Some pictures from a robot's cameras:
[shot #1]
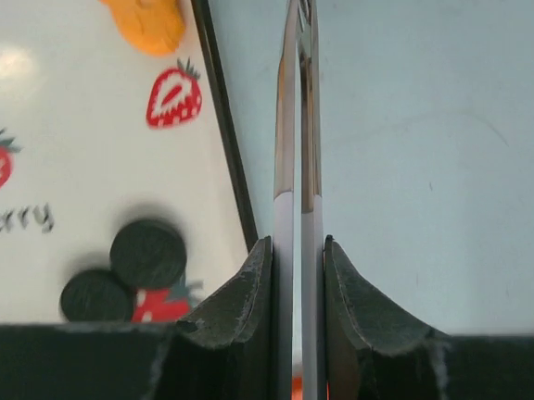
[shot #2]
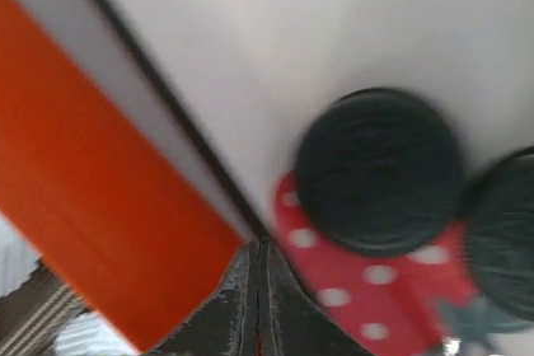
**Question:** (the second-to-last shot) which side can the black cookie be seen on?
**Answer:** left

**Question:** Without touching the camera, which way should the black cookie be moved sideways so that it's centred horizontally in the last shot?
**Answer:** left

